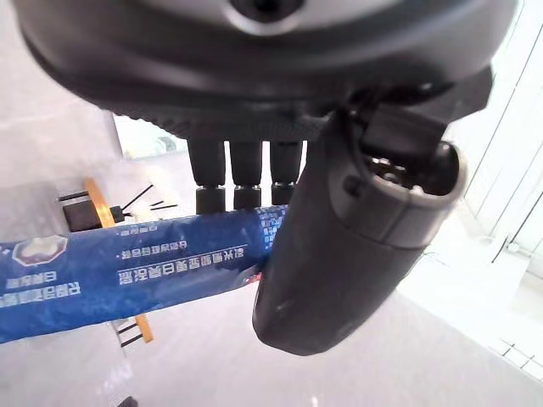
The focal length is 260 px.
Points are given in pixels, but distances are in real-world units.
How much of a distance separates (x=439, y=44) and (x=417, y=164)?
2.3cm

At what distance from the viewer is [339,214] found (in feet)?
0.193

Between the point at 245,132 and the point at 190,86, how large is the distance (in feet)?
0.090

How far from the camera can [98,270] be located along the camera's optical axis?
85mm

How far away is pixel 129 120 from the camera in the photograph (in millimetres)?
418

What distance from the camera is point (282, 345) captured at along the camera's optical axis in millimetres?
98

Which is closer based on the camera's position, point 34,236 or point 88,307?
point 88,307

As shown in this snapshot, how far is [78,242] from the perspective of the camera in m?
0.089

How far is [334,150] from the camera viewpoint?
0.187 ft

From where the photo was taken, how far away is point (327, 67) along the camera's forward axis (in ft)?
0.147

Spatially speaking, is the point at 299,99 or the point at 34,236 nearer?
the point at 299,99

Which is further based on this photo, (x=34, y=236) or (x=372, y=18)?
(x=34, y=236)

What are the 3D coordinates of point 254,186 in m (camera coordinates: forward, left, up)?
(0.132, 0.009, 0.013)

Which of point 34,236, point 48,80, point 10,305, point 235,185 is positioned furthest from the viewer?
point 34,236

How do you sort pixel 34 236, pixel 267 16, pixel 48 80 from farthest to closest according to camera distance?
pixel 34 236, pixel 48 80, pixel 267 16

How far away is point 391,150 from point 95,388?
779mm

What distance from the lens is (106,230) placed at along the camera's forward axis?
0.097 m

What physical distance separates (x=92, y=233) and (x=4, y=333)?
0.038 metres

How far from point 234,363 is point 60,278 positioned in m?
0.856

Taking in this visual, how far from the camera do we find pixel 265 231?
108 mm

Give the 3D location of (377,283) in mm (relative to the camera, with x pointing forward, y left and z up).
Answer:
(67, -27, -18)

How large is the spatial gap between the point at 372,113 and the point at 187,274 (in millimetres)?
79

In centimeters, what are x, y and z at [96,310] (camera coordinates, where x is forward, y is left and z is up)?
(8.3, 5.7, -3.2)
